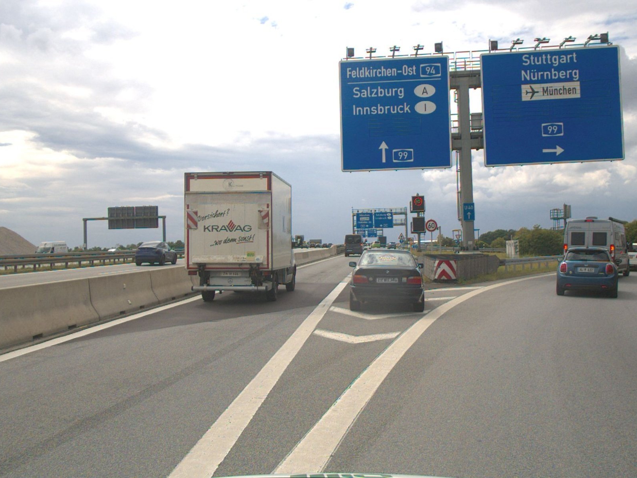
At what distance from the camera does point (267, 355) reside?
878 cm

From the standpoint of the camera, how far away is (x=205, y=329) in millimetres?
11356

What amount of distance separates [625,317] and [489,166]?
20.8 meters

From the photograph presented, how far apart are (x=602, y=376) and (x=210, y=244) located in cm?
966

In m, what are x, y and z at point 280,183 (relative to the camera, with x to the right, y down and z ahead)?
(-1.00, -1.39, 16.67)

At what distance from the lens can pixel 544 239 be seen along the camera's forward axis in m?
79.4

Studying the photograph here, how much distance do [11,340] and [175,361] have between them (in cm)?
301

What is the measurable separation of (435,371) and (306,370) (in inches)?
61.1

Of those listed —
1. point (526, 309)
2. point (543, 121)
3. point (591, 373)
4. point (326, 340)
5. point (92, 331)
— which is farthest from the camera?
point (543, 121)

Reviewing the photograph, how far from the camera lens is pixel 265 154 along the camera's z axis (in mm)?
14847

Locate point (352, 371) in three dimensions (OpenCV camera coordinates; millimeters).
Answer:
(402, 1501, 7666)

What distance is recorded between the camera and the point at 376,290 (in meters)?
13.6

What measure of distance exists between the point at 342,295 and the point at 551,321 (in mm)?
6932

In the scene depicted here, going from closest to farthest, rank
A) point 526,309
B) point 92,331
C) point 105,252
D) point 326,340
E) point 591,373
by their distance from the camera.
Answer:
point 591,373 → point 326,340 → point 92,331 → point 526,309 → point 105,252

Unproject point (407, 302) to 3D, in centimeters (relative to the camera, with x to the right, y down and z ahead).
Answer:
(189, 128, 1372)

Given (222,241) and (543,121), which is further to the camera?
(543,121)

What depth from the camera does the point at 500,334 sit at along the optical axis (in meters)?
10.7

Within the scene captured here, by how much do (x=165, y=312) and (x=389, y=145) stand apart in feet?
72.1

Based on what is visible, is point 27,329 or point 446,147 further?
point 446,147

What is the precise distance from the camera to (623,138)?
33092mm

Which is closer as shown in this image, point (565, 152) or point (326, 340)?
point (326, 340)

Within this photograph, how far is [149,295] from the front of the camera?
51.6 feet

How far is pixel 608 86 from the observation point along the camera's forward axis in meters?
33.2
